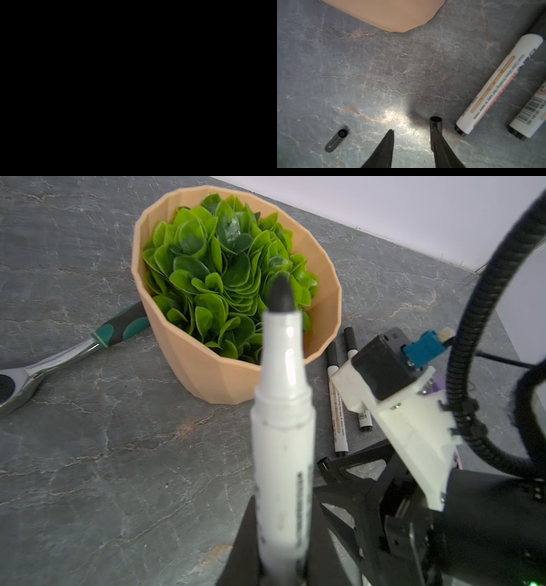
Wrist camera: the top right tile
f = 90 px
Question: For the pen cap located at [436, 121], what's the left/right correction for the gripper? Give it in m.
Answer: 0.026 m right

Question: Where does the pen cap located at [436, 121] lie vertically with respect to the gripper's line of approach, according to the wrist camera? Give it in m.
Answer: 0.006 m up

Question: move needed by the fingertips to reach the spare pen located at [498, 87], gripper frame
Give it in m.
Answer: 0.078 m right, 0.044 m up, 0.011 m forward

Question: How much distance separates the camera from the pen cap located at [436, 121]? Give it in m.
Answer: around 0.101 m

